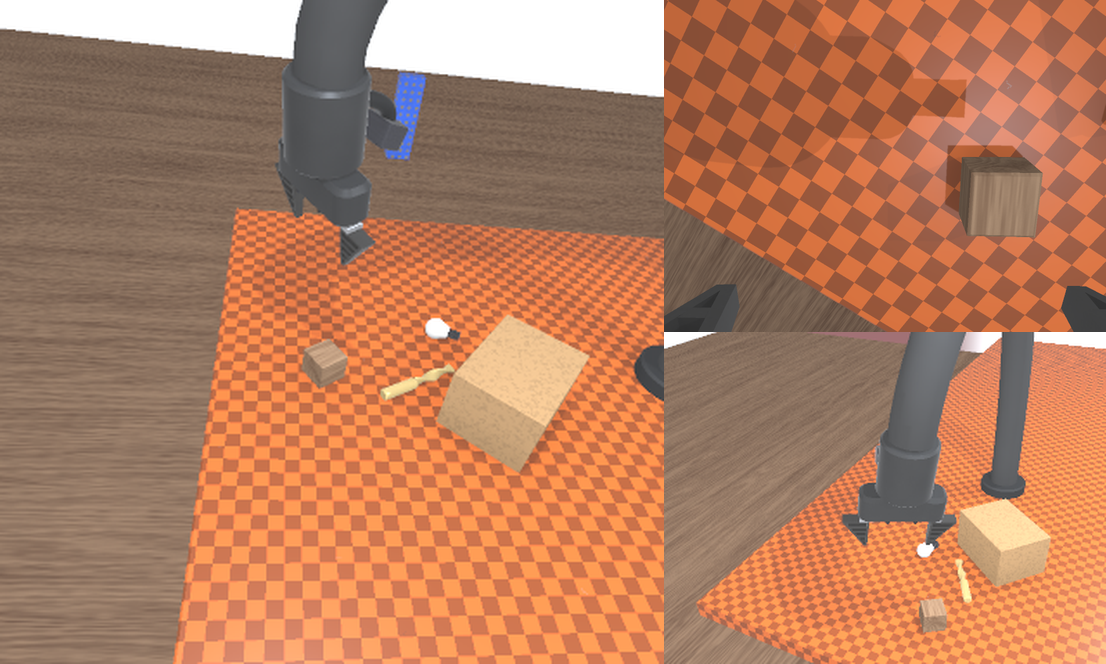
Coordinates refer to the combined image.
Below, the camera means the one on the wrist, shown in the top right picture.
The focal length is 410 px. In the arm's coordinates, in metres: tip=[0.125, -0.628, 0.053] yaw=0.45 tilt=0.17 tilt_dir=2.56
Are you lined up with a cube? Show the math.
Cube: at (999, 196)
Where the gripper would land: (899, 155)
Offset right in the picture ~ 0.048 m
Offset up in the picture ~ -0.011 m
Picture right, in the arm's axes = (cos(yaw), sin(yaw)) = (cos(0.45), sin(0.45)) = (0.900, 0.435)
Picture up, in the arm's axes = (-sin(yaw), cos(yaw)) = (-0.435, 0.900)
Move = offset right * picture right + offset up * picture up = 0.048 * (0.900, 0.435) + (-0.011) * (-0.435, 0.900) = (0.048, 0.011) m
New position = tip + move = (0.125, -0.628) + (0.048, 0.011) = (0.173, -0.617) m
Distance to move = sqrt(0.048**2 + 0.011**2) = 0.049 m
Lined up (within 0.02 m)? 0.049 >= 0.02, so no
